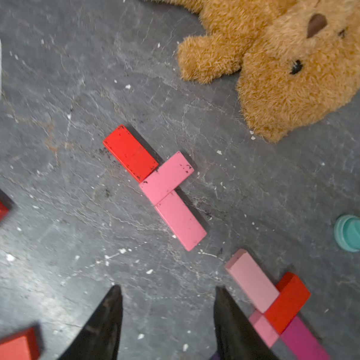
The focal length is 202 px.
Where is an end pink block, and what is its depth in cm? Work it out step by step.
Pixel: (181, 221)
Endpoints: (163, 198), (198, 243)
Apparent size = √((198 − 163)² + (243 − 198)²) = 57 px
True size ≈ 6.0 cm
Depth = focal length × true size ÷ apparent size = 202 × 6.0 ÷ 57 = 21.3 cm
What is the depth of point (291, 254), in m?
0.25
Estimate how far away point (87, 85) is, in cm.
24.3
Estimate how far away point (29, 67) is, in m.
0.23
